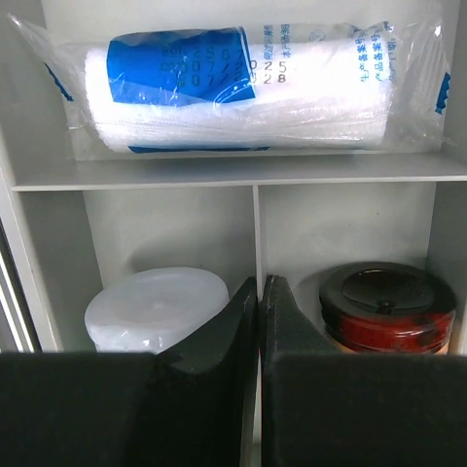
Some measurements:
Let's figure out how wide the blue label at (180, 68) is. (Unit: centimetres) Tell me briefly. About 2.0 cm across.
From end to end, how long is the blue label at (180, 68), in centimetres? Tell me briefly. Roughly 3.7 cm at its longest.
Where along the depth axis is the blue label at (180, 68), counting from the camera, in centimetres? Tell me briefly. The camera is 9.9 cm from the blue label at (180, 68).
